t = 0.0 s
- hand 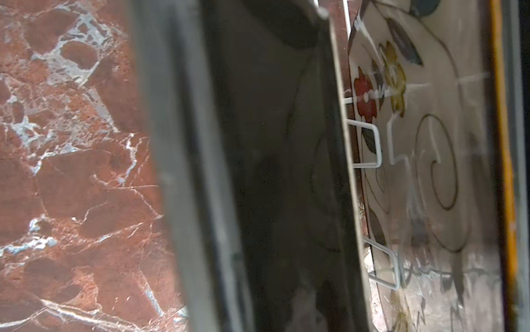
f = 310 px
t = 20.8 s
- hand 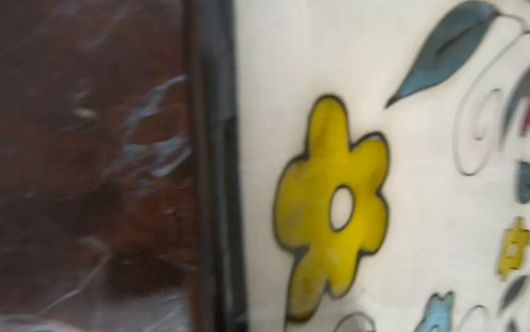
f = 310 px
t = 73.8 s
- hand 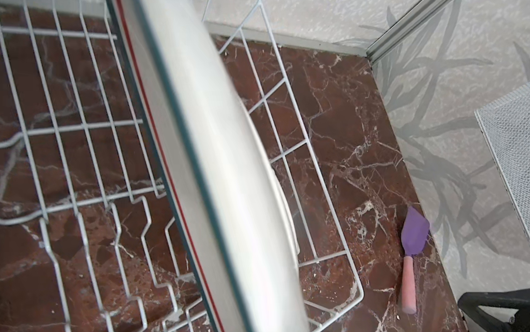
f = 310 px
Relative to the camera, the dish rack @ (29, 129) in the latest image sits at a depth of 37.2 centimeters.
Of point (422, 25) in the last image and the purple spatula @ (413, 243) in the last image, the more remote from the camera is point (422, 25) in the last image.
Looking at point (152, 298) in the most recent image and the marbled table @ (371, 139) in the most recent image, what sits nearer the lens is point (152, 298) in the most recent image.
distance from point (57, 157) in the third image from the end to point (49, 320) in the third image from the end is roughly 10.3 centimeters
